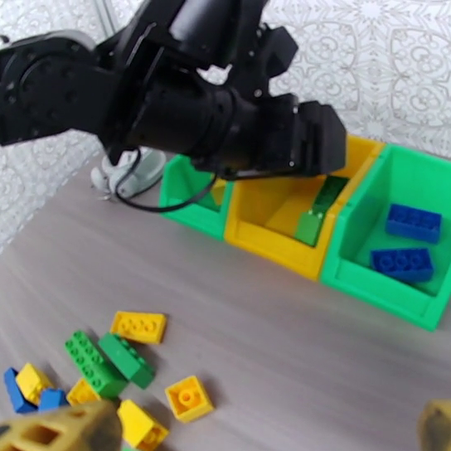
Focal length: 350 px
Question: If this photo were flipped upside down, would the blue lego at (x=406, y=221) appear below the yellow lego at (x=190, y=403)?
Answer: Yes

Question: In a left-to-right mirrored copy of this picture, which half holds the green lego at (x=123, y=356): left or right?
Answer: Right

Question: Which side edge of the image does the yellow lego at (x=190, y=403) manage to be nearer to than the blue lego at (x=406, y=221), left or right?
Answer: Left

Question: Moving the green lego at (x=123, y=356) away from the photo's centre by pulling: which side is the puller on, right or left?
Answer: Left

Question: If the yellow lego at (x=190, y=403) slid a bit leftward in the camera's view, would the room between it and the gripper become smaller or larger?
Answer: Larger

